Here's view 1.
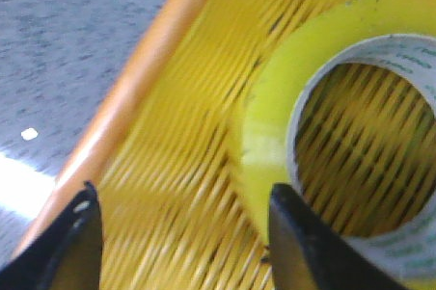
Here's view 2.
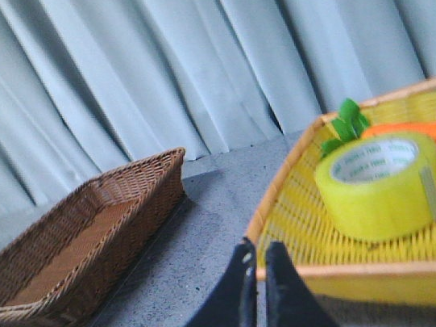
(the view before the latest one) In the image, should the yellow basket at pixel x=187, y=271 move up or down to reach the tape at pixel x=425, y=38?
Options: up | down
up
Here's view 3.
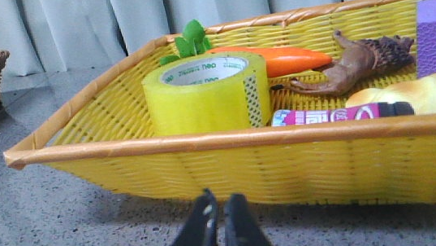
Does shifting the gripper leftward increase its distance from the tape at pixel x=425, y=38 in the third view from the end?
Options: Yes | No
Yes
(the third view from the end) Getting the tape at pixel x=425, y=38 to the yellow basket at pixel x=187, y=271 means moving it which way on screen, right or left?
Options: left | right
left
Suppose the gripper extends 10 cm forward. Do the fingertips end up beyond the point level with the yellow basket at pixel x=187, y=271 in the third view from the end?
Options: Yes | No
Yes
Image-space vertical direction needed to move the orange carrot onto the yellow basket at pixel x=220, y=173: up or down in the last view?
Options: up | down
down
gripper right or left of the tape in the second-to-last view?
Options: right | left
left
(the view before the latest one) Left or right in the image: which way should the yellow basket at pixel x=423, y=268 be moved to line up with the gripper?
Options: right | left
left
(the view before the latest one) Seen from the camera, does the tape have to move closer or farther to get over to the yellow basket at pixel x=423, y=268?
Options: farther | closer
closer
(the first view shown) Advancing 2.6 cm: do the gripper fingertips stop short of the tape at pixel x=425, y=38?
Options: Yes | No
Yes
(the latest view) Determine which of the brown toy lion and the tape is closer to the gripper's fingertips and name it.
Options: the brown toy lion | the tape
the tape
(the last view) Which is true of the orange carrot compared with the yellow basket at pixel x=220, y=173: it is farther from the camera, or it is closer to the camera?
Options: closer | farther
farther
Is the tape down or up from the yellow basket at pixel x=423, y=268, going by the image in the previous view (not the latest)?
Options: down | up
up
